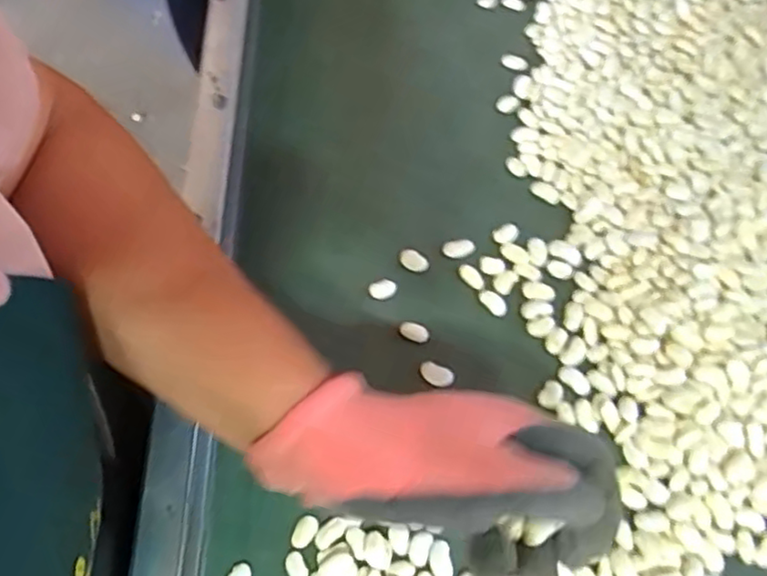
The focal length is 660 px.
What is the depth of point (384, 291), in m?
0.460
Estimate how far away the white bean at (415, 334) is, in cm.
45.2
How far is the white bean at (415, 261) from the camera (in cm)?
46.9
